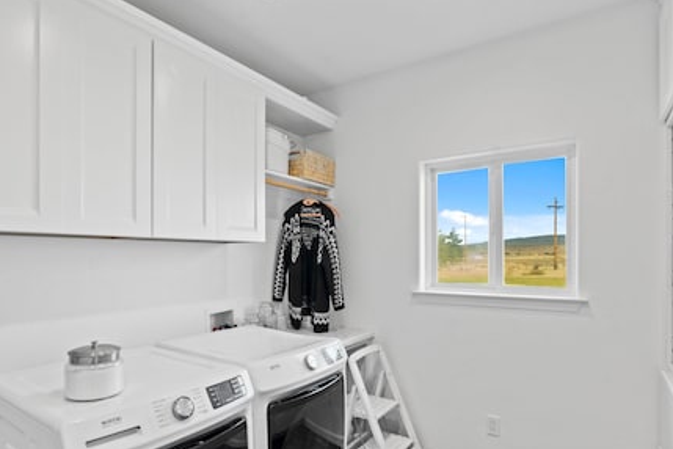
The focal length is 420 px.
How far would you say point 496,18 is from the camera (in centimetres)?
241

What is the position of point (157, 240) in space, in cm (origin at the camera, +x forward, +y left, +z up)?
(221, 96, -10)

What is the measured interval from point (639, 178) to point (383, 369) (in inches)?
68.9

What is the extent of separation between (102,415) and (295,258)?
1916 millimetres

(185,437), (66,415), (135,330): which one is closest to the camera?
(66,415)

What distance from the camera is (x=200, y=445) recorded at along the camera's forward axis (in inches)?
50.4

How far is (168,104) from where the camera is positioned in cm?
199

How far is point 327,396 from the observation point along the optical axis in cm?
193

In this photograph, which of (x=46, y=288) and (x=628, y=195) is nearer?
(x=46, y=288)

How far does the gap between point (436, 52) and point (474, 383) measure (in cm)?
203

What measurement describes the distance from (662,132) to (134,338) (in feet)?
9.06

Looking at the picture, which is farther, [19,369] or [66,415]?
[19,369]

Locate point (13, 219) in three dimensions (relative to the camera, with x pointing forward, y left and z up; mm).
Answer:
(1411, 1121, 16)

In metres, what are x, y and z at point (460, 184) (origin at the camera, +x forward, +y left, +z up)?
(2.88, -0.81, 0.25)

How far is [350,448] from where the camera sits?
2.44m

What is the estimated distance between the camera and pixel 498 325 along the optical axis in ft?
8.21

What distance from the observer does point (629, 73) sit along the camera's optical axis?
2.29 m

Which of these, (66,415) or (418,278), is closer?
(66,415)

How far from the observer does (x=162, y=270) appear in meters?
2.24

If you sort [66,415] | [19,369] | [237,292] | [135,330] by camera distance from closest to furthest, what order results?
[66,415] < [19,369] < [135,330] < [237,292]

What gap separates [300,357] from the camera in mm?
1816

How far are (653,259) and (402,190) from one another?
54.7 inches

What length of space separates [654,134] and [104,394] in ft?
8.61
